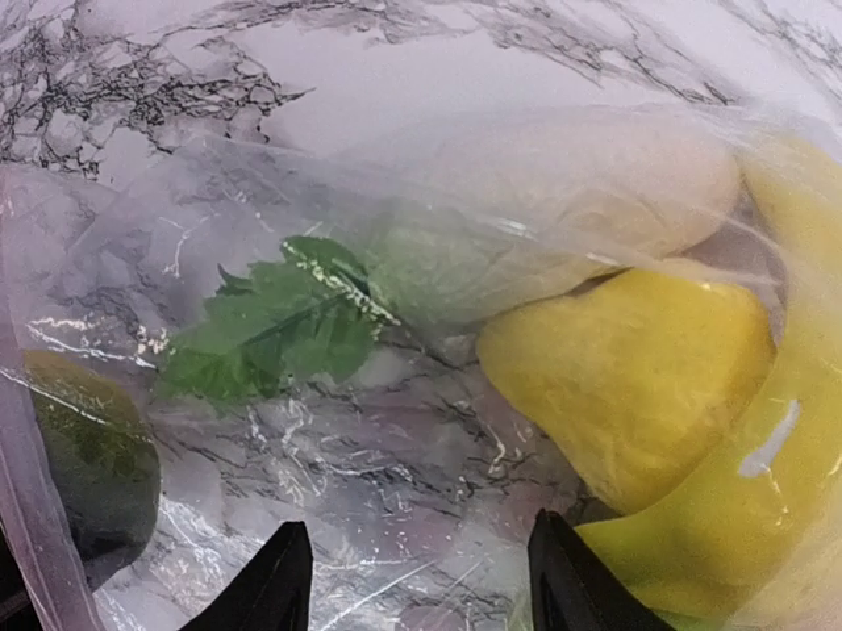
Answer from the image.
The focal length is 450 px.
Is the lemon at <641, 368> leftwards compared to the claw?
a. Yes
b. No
b. No
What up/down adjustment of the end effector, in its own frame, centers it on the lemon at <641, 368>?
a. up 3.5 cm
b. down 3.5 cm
a. up 3.5 cm
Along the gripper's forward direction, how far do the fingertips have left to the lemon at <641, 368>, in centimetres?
1.6 cm.
